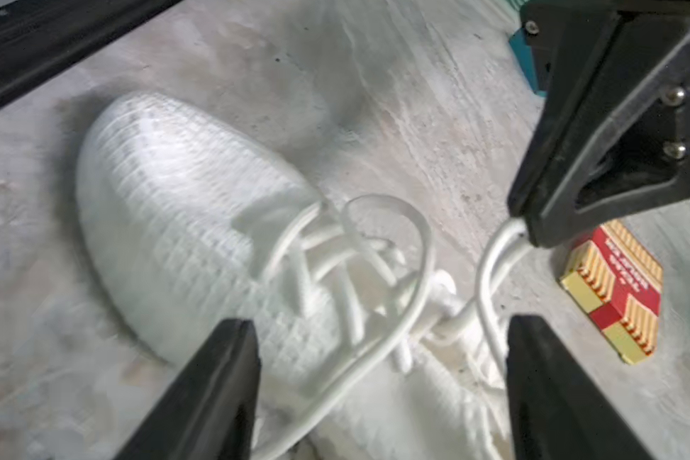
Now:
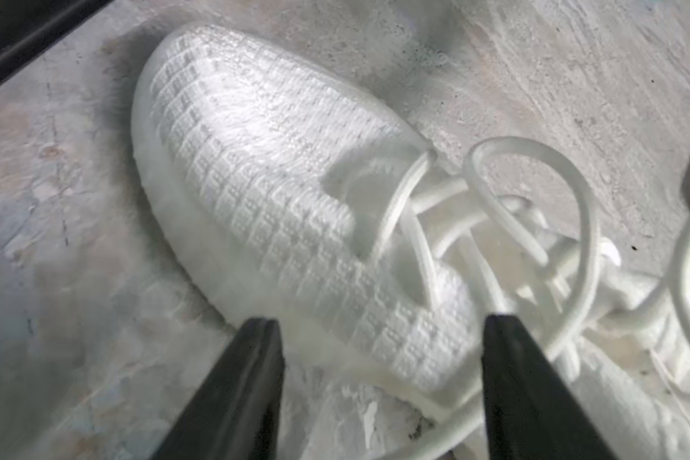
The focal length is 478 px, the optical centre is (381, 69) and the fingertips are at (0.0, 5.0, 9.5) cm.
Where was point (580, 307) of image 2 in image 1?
[411, 313]
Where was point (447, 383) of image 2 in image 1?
[313, 377]
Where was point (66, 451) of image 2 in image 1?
out of view
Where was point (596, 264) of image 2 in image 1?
[427, 285]
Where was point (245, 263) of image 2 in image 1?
[160, 284]
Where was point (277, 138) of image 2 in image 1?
[199, 186]
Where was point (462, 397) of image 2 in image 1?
[323, 386]
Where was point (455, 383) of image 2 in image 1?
[319, 377]
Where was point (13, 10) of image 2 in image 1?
out of view
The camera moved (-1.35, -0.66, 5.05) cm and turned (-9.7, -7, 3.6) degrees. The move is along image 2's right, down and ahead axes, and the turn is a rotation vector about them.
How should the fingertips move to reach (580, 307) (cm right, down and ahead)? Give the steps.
Match in image 1: (411, 313)
Lens distortion: small
Corrected for the turn = (411, 313) rotated by (9.7, 7, -3.6) degrees = (479, 217)
Shift in x = 479 − 580 = -101 px
Pixels from centre = 479 − 381 = 98 px
Depth = (focal length × move right − pixels from centre × move ahead) ÷ shift = (478 × (-1.35) − 98 × 5.05) ÷ (-101) = (-645.3 − 494.9) ÷ (-101) = -1140.2 ÷ (-101) = 11.3 cm
Right of the camera ≈ 4.7 cm
Down from the camera ≈ 5.3 cm
Offset = (right, down, depth) − fingertips = (4.7, 5.3, 11.3) − (0.0, 5.0, 9.5) = (4.7, 0.3, 1.8) cm
Between the fingers? maybe
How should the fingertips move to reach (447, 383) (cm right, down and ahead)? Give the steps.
Match in image 1: (313, 377)
Lens distortion: small
Corrected for the turn = (313, 377) rotated by (9.7, 7, -3.6) degrees = (390, 273)
Shift in y = 273 − 383 = -110 px
Pixels from centre = 273 − 69 = 204 px
Depth = (focal length × move down − pixels from centre × move ahead) ÷ shift = (478 × (-0.66) − 204 × 5.05) ÷ (-110) = (-315.48 − 1030.2) ÷ (-110) = -1345.68 ÷ (-110) = 12.2 cm
Right of the camera ≈ 1.7 cm
Down from the camera ≈ 7.5 cm
Offset = (right, down, depth) − fingertips = (1.7, 7.5, 12.2) − (0.0, 5.0, 9.5) = (1.7, 2.5, 2.7) cm
Between the fingers? no
